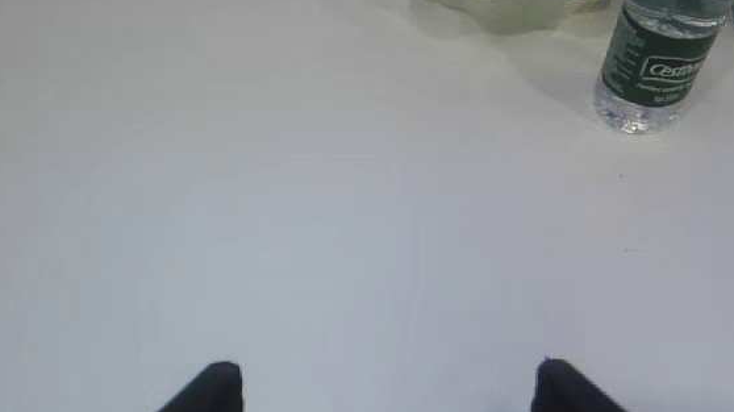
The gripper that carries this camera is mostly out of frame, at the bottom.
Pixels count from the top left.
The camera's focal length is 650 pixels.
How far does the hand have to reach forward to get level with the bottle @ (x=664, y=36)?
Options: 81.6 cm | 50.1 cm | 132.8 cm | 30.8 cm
30.8 cm
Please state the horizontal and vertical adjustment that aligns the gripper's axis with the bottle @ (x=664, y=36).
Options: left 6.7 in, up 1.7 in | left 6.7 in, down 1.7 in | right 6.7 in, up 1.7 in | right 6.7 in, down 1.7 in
right 6.7 in, up 1.7 in
